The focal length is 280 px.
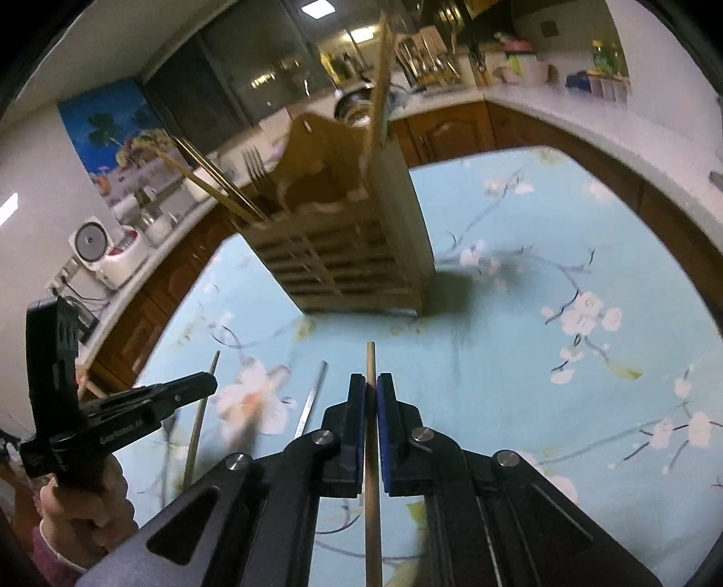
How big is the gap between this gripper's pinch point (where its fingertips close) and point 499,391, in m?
0.093

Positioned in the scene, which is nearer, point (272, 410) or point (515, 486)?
point (515, 486)

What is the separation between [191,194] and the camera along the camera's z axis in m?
1.591

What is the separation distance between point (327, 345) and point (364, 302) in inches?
2.06

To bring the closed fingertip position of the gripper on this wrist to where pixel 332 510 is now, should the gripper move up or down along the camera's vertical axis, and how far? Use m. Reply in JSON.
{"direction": "down", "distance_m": 0.095}

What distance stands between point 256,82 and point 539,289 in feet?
7.072

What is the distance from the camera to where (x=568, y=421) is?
0.127 metres

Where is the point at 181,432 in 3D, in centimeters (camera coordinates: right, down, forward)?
(-21.3, 14.1, 24.4)

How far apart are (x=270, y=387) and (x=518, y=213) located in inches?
12.80

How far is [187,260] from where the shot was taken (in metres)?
1.099

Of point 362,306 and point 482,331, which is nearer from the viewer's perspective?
point 482,331

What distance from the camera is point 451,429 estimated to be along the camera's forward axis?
159mm

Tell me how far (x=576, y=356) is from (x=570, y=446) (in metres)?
0.064

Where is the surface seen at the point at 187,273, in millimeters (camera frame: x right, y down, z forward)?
(-831, -170, 1091)

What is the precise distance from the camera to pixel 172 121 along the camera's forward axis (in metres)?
1.479

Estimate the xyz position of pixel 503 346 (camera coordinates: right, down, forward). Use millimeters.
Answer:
(98, 26, 183)

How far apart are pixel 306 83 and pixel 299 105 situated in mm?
200

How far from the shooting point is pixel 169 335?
425 mm

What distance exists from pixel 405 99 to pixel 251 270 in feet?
3.892

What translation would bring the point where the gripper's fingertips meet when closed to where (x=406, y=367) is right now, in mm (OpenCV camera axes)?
(29, 7, 76)

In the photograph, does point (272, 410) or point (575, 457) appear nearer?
point (575, 457)

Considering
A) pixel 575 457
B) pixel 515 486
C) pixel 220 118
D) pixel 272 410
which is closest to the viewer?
pixel 515 486

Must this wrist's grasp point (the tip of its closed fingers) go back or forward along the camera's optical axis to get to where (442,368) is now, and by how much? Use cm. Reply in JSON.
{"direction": "forward", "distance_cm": 6.3}

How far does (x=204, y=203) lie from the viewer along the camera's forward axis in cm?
136.0

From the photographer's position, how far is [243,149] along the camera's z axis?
1.598m

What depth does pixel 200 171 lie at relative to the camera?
1.379 m

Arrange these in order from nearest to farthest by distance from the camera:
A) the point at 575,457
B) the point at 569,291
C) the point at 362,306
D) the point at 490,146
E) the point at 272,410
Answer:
the point at 575,457 < the point at 569,291 < the point at 272,410 < the point at 362,306 < the point at 490,146
